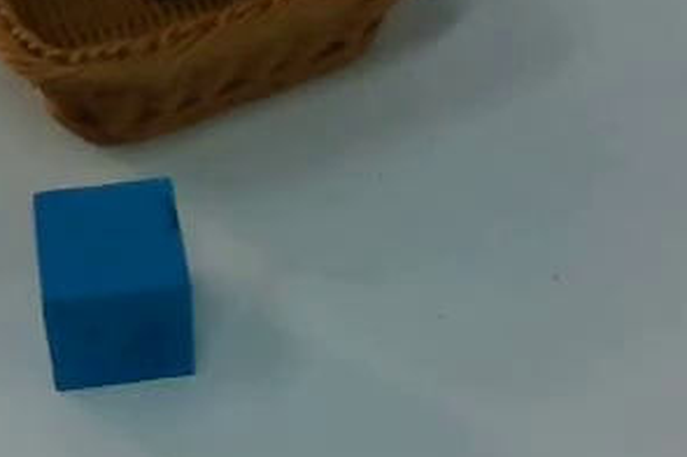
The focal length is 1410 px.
The object referred to as the blue cube at <110, 257> is roughly 6.6 centimeters long.
The breadth of the blue cube at <110, 257> is about 4.7 centimeters.
